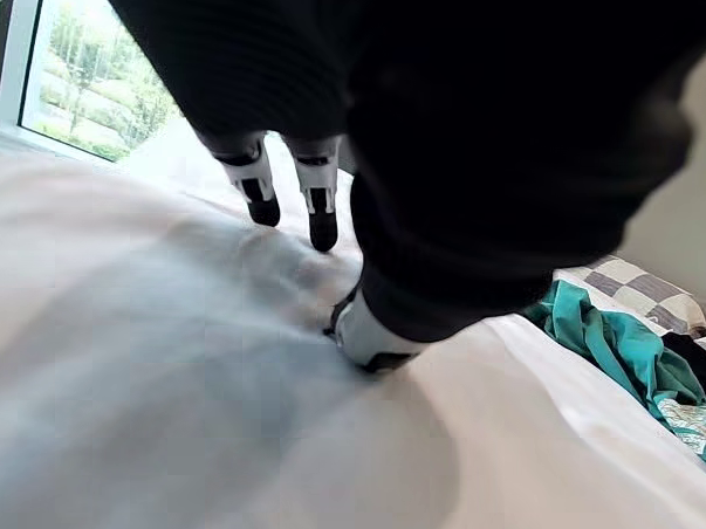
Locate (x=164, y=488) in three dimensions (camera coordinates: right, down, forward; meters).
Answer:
(-0.043, 0.051, 0.080)

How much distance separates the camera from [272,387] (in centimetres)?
11.3

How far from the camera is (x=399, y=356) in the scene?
111 mm

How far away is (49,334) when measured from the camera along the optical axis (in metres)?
0.110

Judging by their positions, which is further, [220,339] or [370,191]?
[220,339]

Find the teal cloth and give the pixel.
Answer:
[618,345]

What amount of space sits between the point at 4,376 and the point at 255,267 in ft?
0.281

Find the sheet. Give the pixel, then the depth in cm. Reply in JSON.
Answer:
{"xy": [157, 398], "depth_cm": 10.0}

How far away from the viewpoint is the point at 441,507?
0.102 metres

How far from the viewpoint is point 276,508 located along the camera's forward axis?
8.6 cm

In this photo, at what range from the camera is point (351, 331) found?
0.395 ft

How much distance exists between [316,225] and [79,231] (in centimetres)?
9.9

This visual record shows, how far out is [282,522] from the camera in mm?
84

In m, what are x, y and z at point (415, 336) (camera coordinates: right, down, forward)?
(0.016, 0.019, 0.090)

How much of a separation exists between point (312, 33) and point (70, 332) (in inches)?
4.48

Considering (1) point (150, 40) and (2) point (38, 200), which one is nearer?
(1) point (150, 40)

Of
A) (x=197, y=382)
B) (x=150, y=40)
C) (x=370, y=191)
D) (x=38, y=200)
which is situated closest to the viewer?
(x=370, y=191)

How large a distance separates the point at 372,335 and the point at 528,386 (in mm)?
114

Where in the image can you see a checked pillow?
(636, 287)

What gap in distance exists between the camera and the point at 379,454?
0.350 ft
